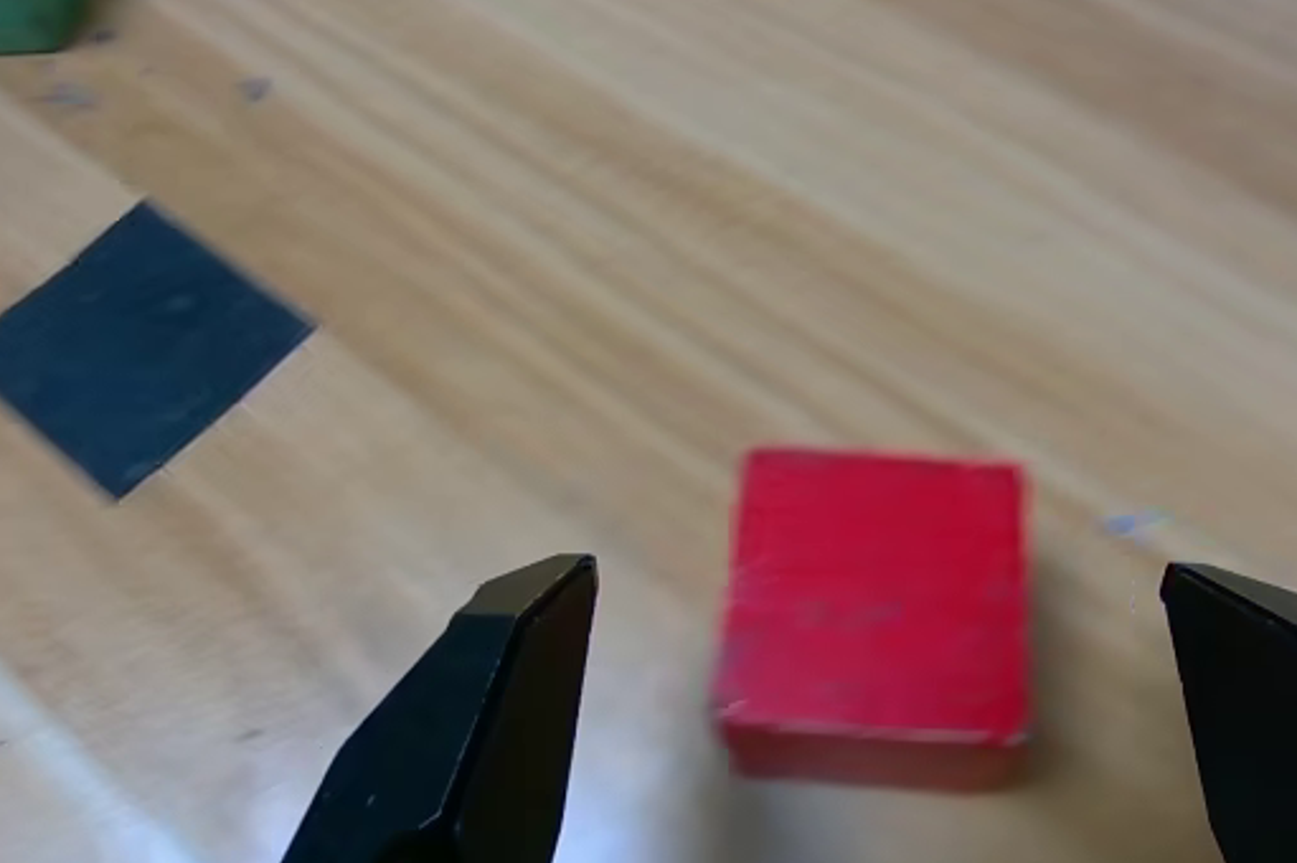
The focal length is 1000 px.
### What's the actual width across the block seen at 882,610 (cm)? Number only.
3.8

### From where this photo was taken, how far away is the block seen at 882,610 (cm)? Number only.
12.8

